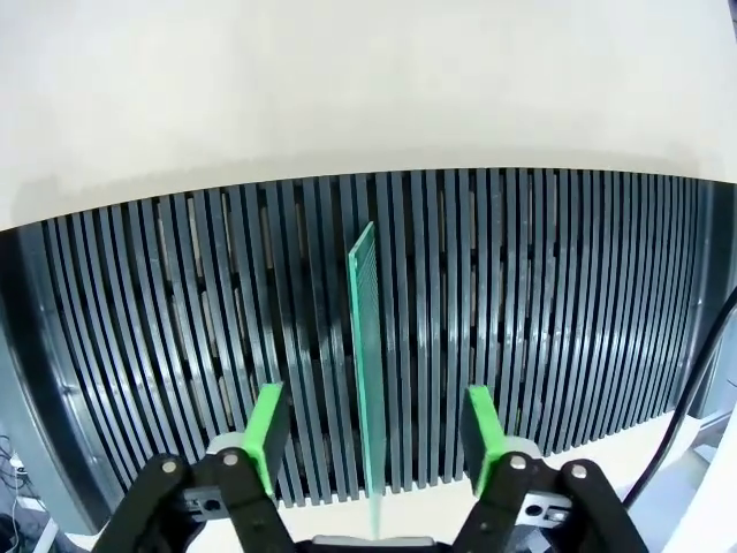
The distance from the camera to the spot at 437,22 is 7 inches.
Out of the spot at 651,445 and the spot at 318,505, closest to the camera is the spot at 318,505.
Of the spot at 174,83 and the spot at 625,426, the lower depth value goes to the spot at 174,83.
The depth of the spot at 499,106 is 8 inches.
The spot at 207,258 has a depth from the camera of 7 inches.
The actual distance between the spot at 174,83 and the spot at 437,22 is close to 5 inches.
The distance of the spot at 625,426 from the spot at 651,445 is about 4 inches.
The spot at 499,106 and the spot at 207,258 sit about 6 inches from each other.
